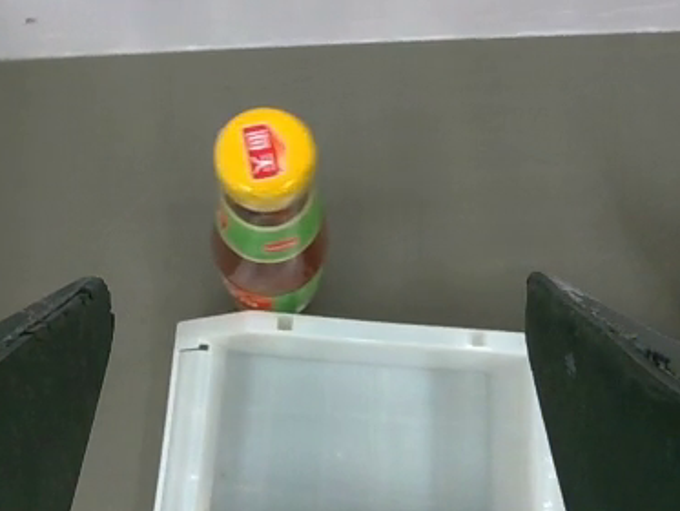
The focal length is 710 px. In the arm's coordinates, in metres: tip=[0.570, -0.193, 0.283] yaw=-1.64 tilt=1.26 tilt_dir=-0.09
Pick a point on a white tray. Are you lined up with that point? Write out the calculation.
White tray: pixel (356, 466)
Going straight down, the gripper lands at: (290, 415)
Offset right in the image ≈ 0.036 m
Offset up in the image ≈ -0.027 m
Image right, in the arm's axes = (cos(yaw), sin(yaw)) = (cos(-1.64), sin(-1.64)) = (-0.069, -0.998)
Image up, in the arm's axes = (-sin(yaw), cos(yaw)) = (0.998, -0.069)
Move = offset right * image right + offset up * image up = 0.036 * (-0.069, -0.998) + (-0.027) * (0.998, -0.069) = (-0.029, -0.034) m
Goal = tip + move = (0.570, -0.193) + (-0.029, -0.034) = (0.541, -0.227) m
Distance to move = sqrt((-0.029)^2 + (-0.034)^2) = 0.045 m
Lined up (within 0.02 m)? 0.045 >= 0.02, so no
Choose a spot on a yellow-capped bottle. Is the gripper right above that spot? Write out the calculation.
Yellow-capped bottle: pixel (270, 219)
Going straight down, the gripper lands at: (290, 415)
Offset right in the image ≈ -0.010 m
Offset up in the image ≈ 0.049 m
Image right, in the arm's axes = (cos(yaw), sin(yaw)) = (cos(-1.64), sin(-1.64)) = (-0.069, -0.998)
Image up, in the arm's axes = (-sin(yaw), cos(yaw)) = (0.998, -0.069)
Move = offset right * image right + offset up * image up = -0.010 * (-0.069, -0.998) + 0.049 * (0.998, -0.069) = (0.050, 0.007) m
Goal = tip + move = (0.570, -0.193) + (0.050, 0.007) = (0.620, -0.186) m
Distance to move = sqrt(0.050^2 + 0.007^2) = 0.050 m
Lined up (within 0.02 m)? 0.050 >= 0.02, so no
